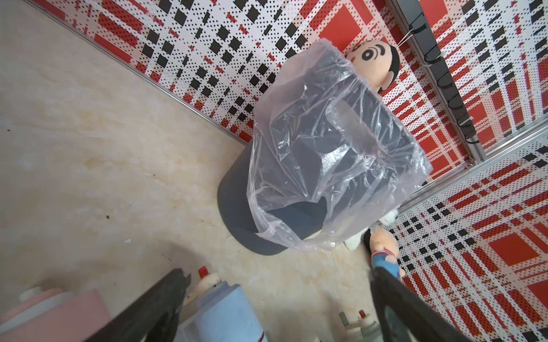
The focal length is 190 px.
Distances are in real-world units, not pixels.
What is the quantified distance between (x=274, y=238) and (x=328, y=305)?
237 millimetres

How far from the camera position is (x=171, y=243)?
263 mm

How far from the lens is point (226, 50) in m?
0.447

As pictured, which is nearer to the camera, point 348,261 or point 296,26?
point 296,26

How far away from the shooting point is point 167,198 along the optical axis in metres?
0.296

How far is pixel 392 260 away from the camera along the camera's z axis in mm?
587

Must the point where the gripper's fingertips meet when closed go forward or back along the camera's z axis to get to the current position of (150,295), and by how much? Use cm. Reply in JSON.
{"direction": "back", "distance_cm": 2.0}

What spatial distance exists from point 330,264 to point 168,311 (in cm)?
47.6

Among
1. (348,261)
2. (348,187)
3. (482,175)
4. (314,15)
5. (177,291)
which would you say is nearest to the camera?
(177,291)

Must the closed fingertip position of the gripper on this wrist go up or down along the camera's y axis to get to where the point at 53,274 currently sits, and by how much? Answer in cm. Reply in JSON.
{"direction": "down", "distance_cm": 4.0}

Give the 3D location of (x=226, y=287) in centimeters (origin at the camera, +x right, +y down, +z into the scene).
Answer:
(-5.2, 11.4, 19.8)

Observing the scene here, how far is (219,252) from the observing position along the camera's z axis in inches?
11.91

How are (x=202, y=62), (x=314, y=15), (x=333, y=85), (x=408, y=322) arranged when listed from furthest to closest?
1. (x=202, y=62)
2. (x=314, y=15)
3. (x=333, y=85)
4. (x=408, y=322)

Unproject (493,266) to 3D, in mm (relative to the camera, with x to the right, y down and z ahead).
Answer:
(652, 275, 580)

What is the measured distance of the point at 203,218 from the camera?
31.8 centimetres

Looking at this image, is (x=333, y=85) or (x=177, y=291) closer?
(x=177, y=291)

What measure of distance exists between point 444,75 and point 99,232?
71.4 centimetres

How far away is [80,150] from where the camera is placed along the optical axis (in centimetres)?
25.2

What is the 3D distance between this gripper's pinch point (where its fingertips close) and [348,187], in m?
0.146

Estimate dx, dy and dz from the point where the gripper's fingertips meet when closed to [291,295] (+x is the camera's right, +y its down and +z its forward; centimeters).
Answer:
(2.6, 16.4, 25.3)

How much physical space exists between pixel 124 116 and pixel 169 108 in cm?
10.3

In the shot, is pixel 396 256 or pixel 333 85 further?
pixel 396 256

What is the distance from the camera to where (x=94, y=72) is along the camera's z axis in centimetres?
34.0

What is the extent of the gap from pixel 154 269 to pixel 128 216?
7.2 centimetres

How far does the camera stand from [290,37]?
1.434 ft

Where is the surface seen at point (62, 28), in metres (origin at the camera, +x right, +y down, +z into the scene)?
(-0.386, -0.237, 0.347)

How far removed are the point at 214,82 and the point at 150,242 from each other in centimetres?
38.5
